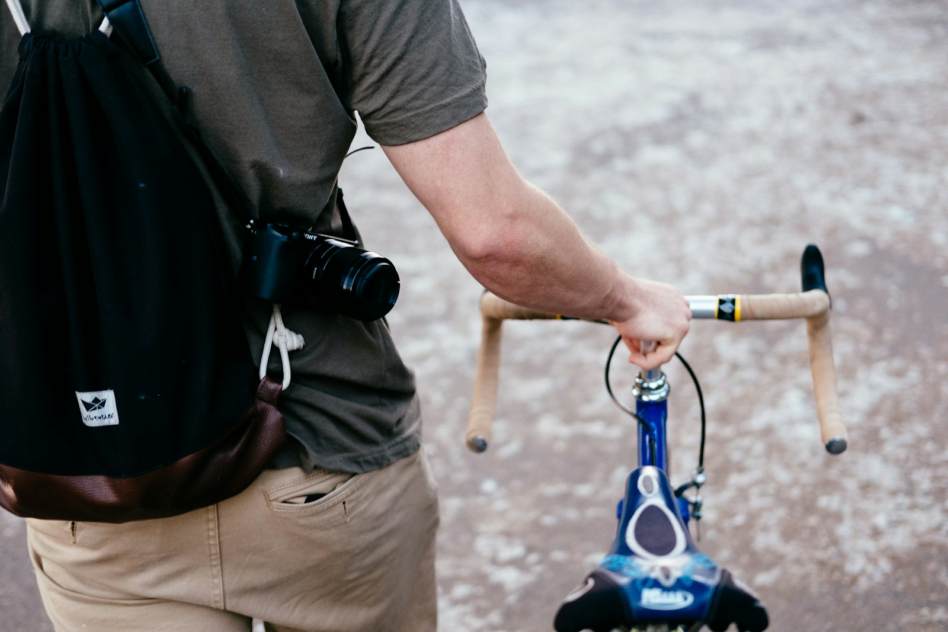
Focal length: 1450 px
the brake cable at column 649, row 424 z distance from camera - 1.49 m
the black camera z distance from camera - 1.26 m
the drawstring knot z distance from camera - 1.28 m
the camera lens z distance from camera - 1.25 m
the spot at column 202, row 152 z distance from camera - 1.21 m
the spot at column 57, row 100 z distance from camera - 1.16 m
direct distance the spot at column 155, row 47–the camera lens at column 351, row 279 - 0.25 m
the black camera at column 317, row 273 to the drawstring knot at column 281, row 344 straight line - 0.07 m
